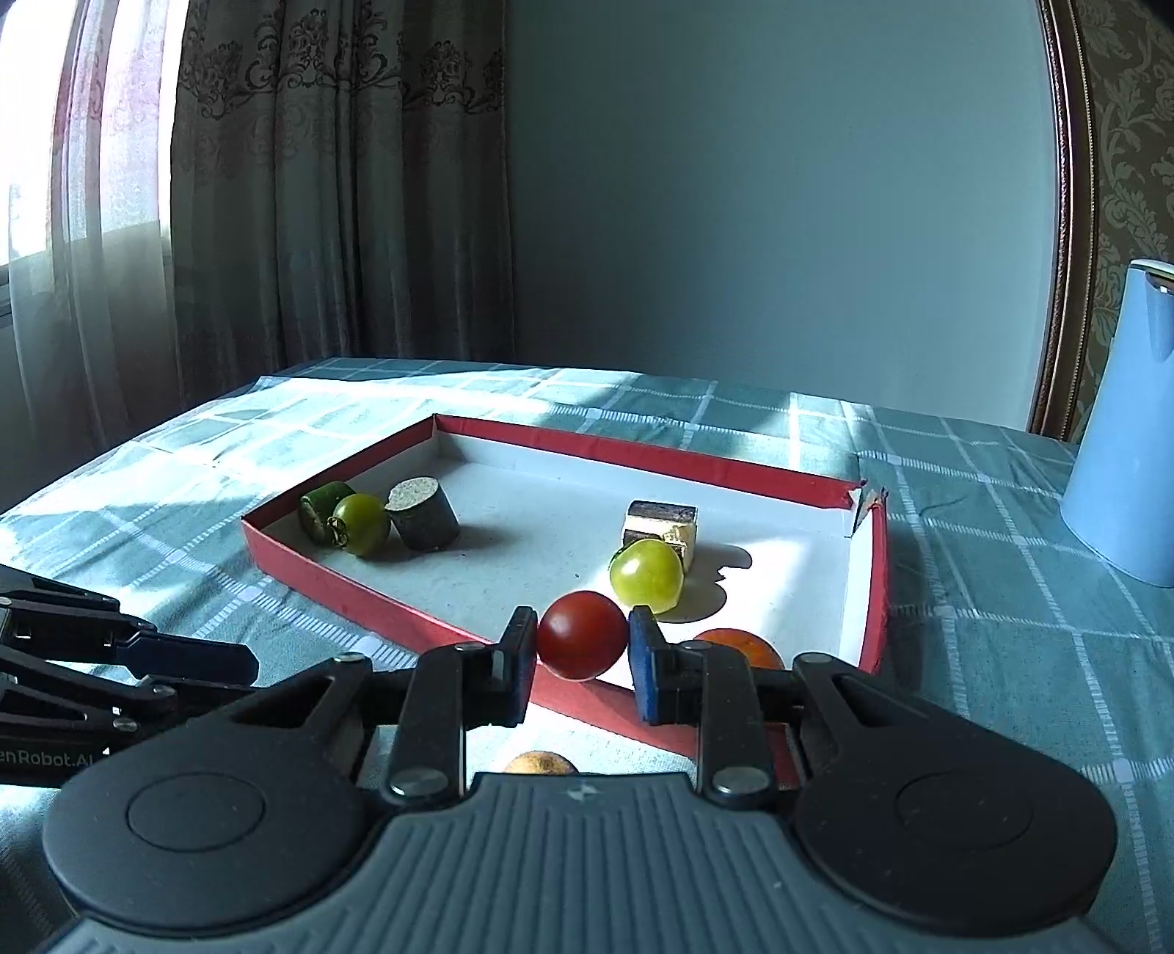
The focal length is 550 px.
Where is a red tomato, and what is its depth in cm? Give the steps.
Location: (582, 635)
Opposite edges: (547, 669), (614, 602)
Apparent span = √((614 - 547)² + (669 - 602)²) = 95 px
Actual span ≈ 2.4 cm
Depth = focal length × actual span / apparent span = 550 × 2.4 / 95 = 13.9 cm
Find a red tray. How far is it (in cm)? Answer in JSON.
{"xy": [872, 579], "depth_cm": 23.4}
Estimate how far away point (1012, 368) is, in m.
0.75
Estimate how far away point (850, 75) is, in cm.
71.5
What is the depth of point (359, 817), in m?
0.05
